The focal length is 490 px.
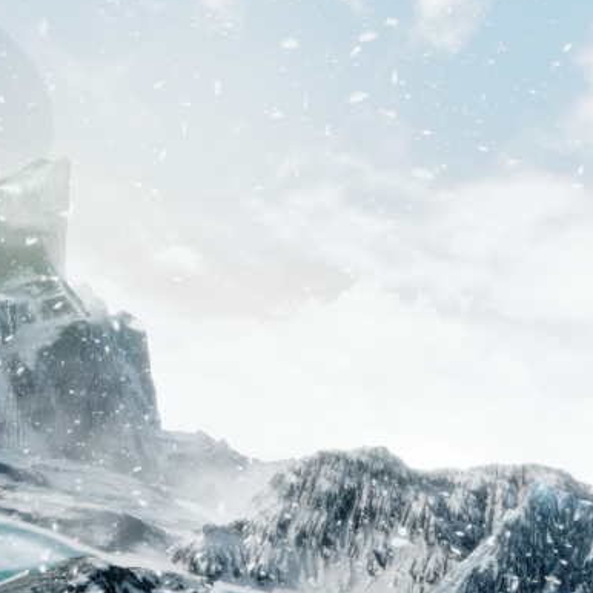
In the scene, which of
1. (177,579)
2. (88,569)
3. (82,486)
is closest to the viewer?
(88,569)

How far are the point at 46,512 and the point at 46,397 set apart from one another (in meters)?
18.0

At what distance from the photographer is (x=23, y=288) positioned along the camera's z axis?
42306 mm

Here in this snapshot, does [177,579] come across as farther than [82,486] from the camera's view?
No

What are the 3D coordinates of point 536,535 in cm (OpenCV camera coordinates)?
(700, 710, 1651)

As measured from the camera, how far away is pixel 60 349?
36229 millimetres

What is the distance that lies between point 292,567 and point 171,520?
8.76 metres

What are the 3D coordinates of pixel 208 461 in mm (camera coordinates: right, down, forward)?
(-8521, 15223, 45986)

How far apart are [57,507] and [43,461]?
1067 cm

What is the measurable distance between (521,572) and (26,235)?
52415mm

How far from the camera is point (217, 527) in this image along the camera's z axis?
17.9 m

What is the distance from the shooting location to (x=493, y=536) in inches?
659

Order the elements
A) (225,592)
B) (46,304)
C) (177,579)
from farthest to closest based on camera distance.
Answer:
(46,304), (225,592), (177,579)

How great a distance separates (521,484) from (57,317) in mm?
36396

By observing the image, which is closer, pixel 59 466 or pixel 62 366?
pixel 59 466

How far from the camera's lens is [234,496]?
3817 cm

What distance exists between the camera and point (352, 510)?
63.8 ft

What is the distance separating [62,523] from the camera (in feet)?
53.1

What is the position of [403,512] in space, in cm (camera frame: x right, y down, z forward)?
(371, 788, 1946)

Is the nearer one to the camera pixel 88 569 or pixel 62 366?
pixel 88 569

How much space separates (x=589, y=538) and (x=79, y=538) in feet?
51.0

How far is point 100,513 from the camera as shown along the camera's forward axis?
17.3 meters

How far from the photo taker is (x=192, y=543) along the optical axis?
54.4ft
